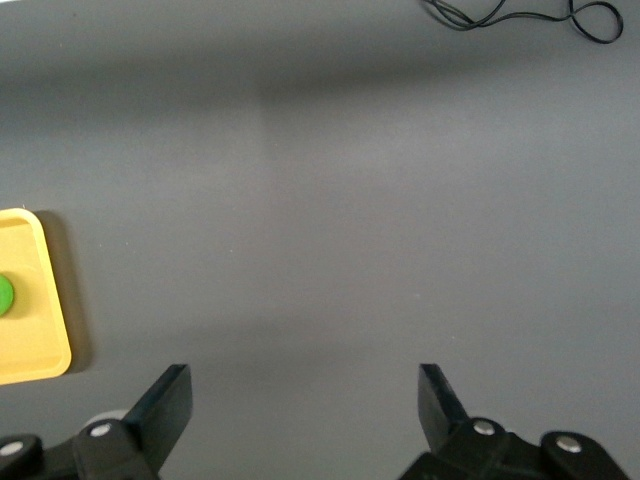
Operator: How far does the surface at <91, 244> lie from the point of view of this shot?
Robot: Approximately 601 millimetres
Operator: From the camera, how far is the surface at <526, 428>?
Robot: Approximately 605 millimetres
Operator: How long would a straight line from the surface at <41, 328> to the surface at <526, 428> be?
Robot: Approximately 788 millimetres
